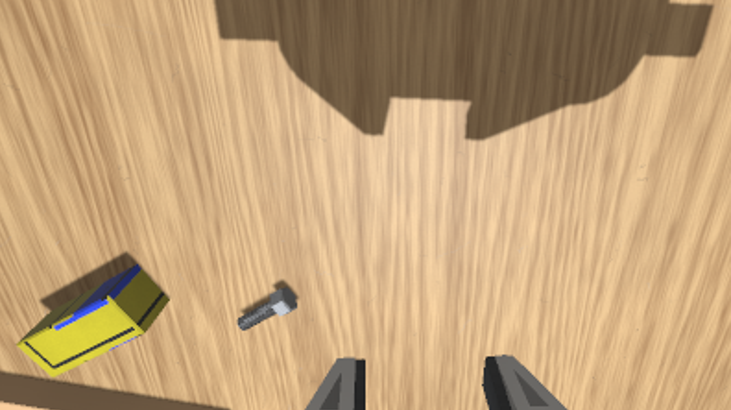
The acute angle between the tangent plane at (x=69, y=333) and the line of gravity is 90 degrees.
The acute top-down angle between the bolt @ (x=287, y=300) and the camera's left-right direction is 35 degrees.
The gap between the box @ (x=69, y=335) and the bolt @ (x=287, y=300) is 3cm.
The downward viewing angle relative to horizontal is 63 degrees.
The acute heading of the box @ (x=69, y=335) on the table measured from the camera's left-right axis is 31 degrees.
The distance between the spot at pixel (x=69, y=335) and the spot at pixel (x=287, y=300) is 8cm.
